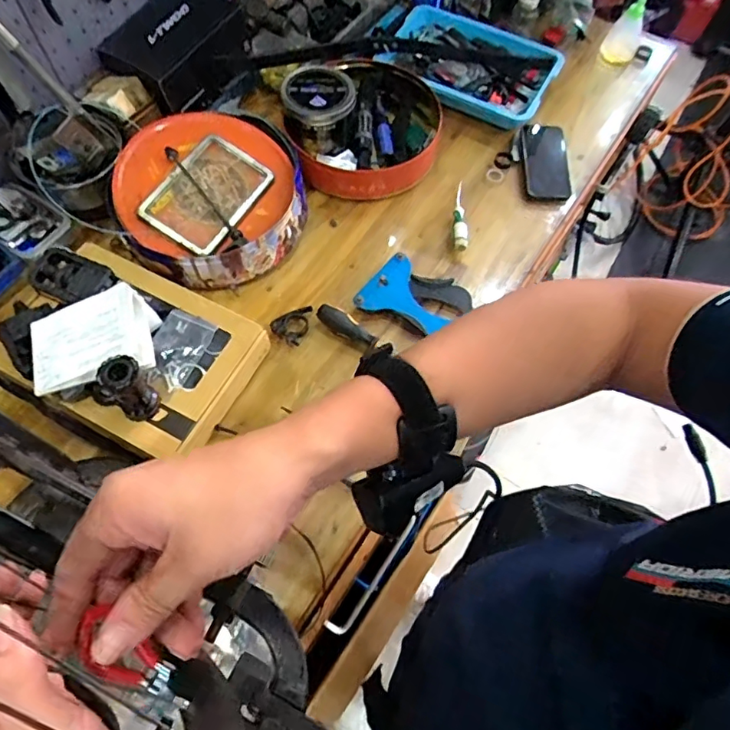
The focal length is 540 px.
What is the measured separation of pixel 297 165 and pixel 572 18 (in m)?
0.803

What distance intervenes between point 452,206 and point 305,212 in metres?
0.265

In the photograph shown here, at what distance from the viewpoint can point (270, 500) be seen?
0.832 feet

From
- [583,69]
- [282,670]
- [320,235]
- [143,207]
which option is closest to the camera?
[282,670]

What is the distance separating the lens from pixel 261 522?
25.3 cm

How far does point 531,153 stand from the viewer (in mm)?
994

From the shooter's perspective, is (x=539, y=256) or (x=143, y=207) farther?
(x=539, y=256)

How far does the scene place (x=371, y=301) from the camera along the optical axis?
812 mm

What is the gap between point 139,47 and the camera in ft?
2.824

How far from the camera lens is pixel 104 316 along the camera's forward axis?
669 mm

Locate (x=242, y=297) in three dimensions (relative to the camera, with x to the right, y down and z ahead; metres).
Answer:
(-0.192, -0.106, 0.842)

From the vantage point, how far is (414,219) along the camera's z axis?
925 millimetres

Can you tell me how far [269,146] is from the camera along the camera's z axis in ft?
2.864

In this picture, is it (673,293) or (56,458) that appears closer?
(673,293)

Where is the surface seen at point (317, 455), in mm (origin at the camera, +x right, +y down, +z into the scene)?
(-23, 44, 262)

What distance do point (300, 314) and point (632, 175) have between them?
1788 millimetres

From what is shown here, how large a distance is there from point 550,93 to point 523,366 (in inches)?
40.68

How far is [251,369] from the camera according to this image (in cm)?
75.2

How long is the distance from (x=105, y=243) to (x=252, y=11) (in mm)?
497

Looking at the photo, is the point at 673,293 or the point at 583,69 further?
the point at 583,69

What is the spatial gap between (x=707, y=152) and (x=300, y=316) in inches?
84.92

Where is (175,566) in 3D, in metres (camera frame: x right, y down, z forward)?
(-0.087, 0.092, 0.246)

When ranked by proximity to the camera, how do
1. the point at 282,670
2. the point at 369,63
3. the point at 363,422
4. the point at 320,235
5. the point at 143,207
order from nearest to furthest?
1. the point at 363,422
2. the point at 282,670
3. the point at 143,207
4. the point at 320,235
5. the point at 369,63
